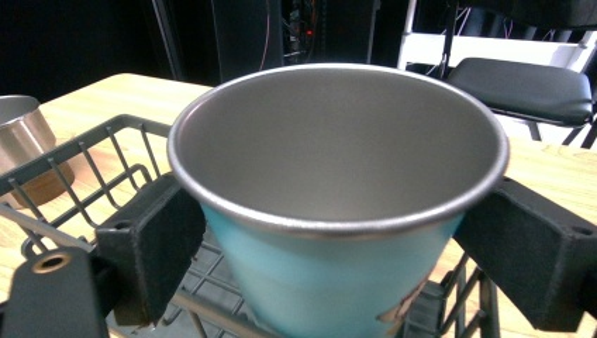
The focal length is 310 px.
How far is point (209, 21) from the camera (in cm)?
129.4
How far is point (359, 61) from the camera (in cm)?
155.9
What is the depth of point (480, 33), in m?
1.661
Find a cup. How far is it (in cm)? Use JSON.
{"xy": [337, 158], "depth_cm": 11.5}
